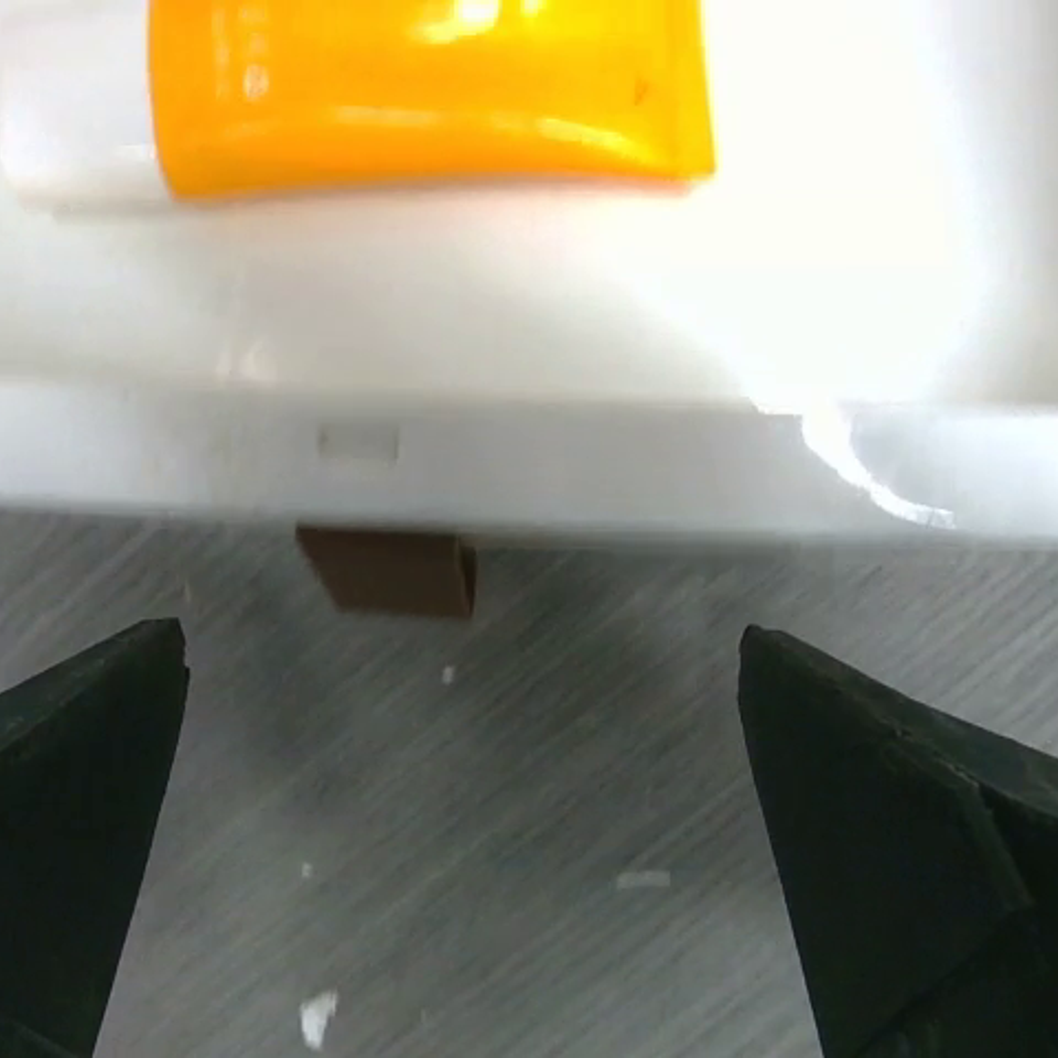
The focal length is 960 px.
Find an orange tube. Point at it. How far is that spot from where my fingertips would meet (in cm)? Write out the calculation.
Where the fingertips would meet: at (459, 649), depth ≈ 14.9 cm
Orange tube: at (316, 93), depth ≈ 15.1 cm
Ahead = object depth - fingertip depth = 15.1 - 14.9 = 0.2 cm
Right of the fingertips ≈ -2.3 cm
Down from the fingertips ≈ -8.8 cm
Total distance = √(ahead² + right² + down²) = √(0.2² + (-2.3)² + (-8.8)²) = 9.1 cm
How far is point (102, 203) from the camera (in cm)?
16.3
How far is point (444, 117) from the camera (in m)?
0.153
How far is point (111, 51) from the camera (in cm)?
15.3
